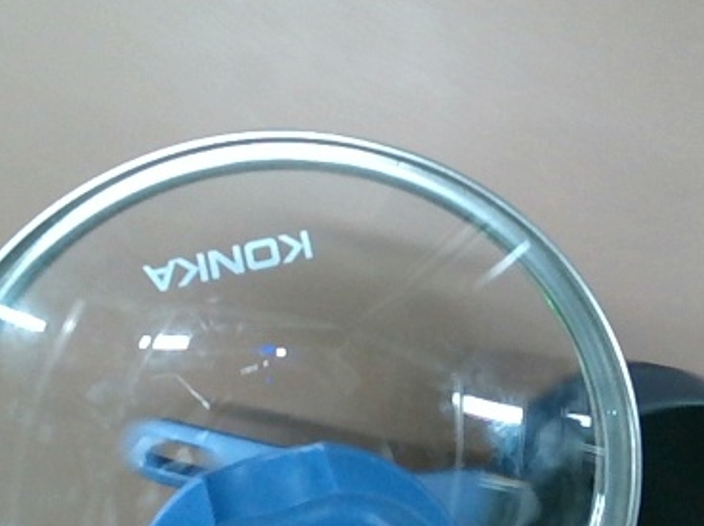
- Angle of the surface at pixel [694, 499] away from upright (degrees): 86
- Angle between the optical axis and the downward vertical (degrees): 8
